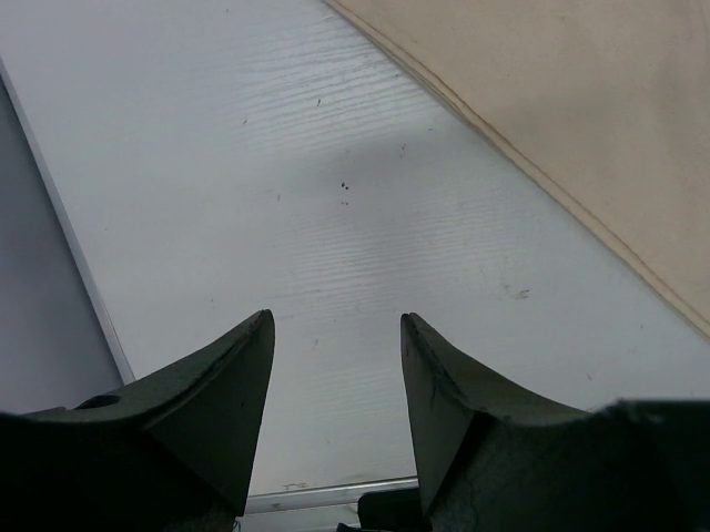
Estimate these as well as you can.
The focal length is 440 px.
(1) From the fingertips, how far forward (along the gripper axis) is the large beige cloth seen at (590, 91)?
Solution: 15.1 centimeters
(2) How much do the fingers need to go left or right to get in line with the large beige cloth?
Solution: right: 13.6 centimeters
